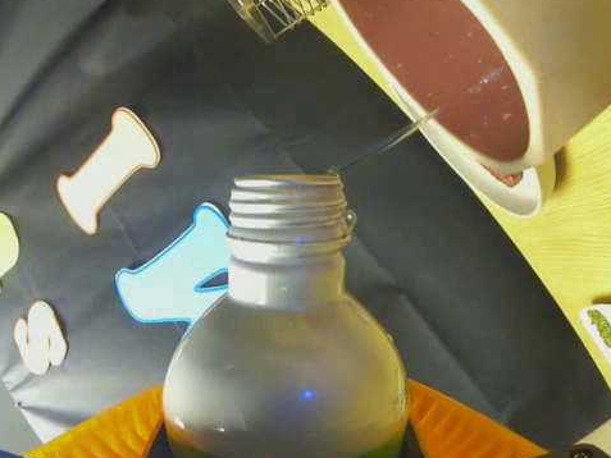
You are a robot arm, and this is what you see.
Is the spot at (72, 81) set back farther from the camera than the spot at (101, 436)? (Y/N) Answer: Y
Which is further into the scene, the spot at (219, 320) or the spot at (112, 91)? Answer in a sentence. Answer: It's the spot at (112, 91).
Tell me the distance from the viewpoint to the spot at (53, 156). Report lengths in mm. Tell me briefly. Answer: Roughly 838 mm from the viewpoint.
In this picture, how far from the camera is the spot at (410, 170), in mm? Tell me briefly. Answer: 596 mm.
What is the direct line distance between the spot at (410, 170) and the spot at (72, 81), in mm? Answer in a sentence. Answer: I get 763 mm.
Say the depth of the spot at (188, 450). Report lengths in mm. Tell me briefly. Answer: Maybe 89 mm.
